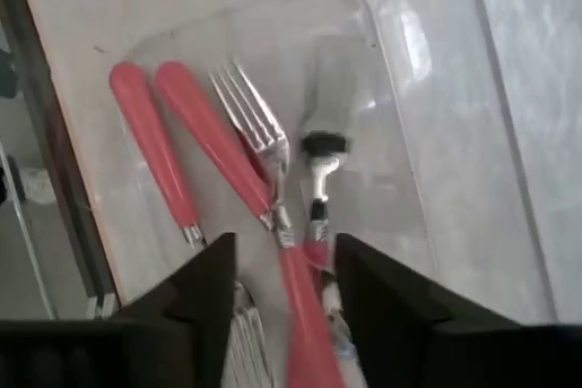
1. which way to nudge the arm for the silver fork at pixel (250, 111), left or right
Looks like left.
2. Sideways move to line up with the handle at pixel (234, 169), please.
About 0.019 meters left.
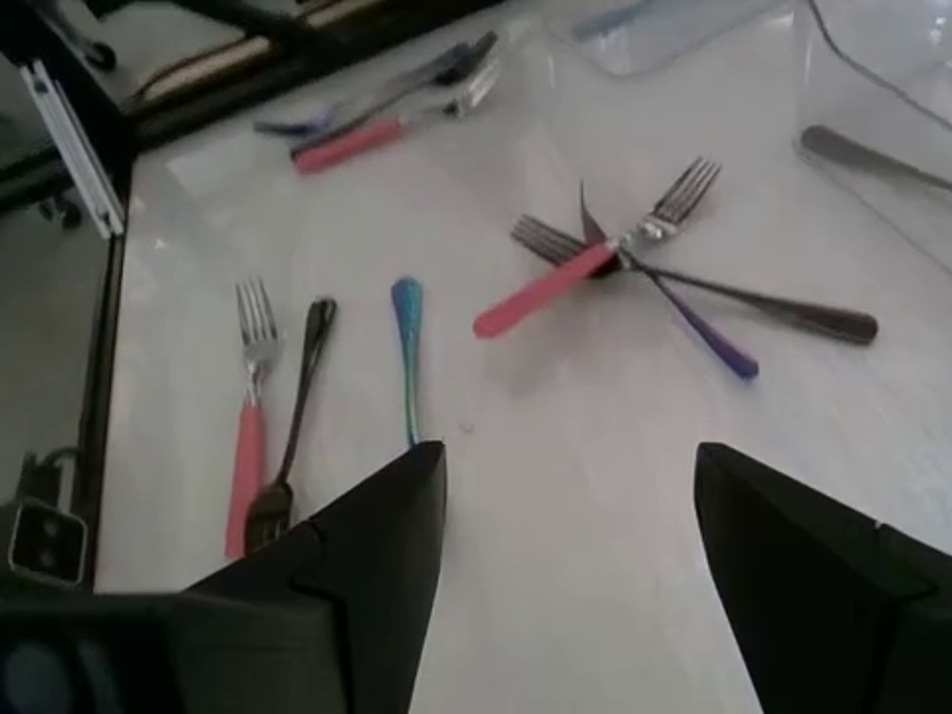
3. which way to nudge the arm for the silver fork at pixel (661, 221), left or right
Looks like right.
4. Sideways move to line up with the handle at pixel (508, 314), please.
About 0.014 meters left.
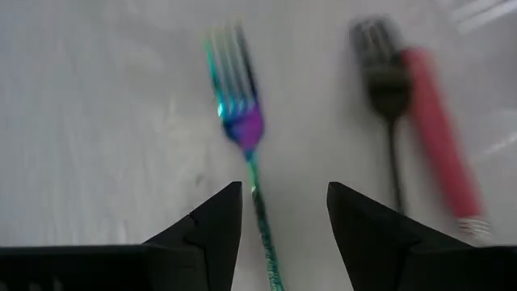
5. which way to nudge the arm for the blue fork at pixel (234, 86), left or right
Looks like left.
